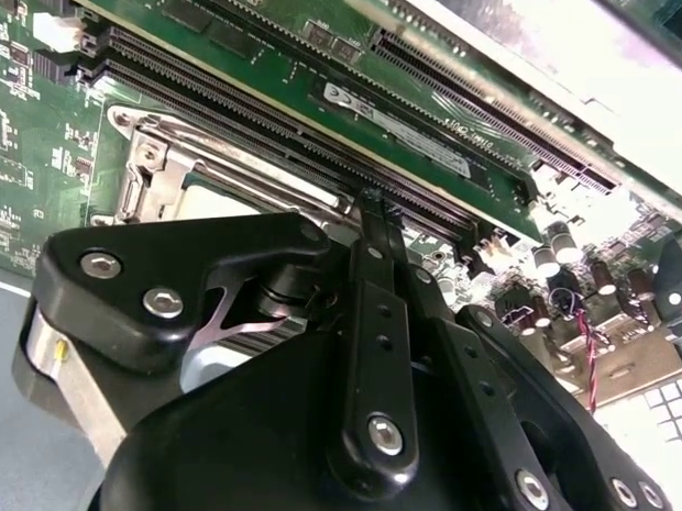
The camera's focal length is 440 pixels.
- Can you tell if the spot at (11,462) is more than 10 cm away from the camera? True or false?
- True.
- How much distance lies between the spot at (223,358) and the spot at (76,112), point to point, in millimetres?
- They're about 145 mm apart.
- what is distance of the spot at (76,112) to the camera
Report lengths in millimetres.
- The camera is 144 mm from the spot at (76,112).
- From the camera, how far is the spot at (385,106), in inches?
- 5.0 in, roughly.
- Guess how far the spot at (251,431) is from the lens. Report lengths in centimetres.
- Somewhere near 6.2 cm.
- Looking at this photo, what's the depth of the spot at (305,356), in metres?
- It's 0.080 m away.
